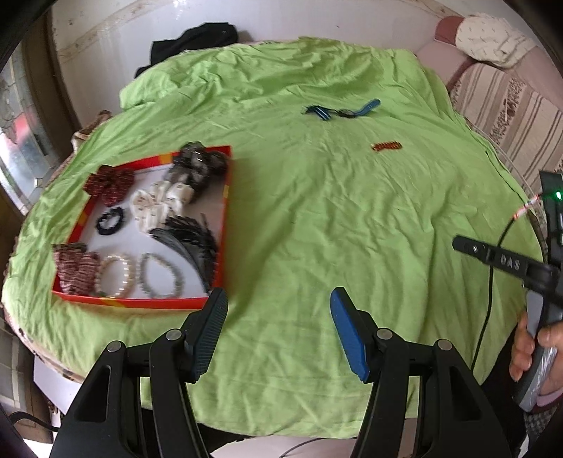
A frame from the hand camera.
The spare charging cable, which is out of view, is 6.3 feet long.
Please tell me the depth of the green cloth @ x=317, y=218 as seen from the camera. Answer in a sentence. I'd estimate 268 mm.
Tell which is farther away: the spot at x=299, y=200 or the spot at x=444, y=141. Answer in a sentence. The spot at x=444, y=141 is the farther one.
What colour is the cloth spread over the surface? The cloth is light green.
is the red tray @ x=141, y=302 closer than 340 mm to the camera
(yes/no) yes
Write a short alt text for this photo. A green cloth-covered surface holds a tray of hair accessories, with black gripper fingers reaching in from the edges.
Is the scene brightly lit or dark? The scene is brightly lit, and most things in it are easy to make out.
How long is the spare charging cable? The spare charging cable is 6.3 feet long.
